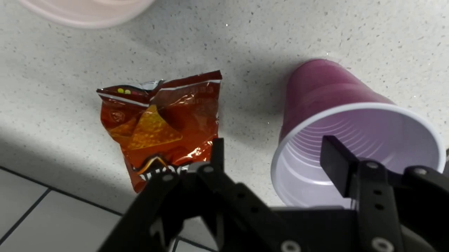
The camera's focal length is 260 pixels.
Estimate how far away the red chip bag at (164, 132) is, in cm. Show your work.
Real span ≈ 9.3 cm
Edge pixels: (114, 140), (218, 125)
Apparent span = √((218 − 114)² + (140 − 125)²) = 105 px
Distance from the camera = focal length × real span / apparent span = 260 × 9.3 / 105 = 23.0 cm
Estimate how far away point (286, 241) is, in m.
0.071
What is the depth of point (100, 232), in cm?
35.1
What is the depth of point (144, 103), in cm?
22.4
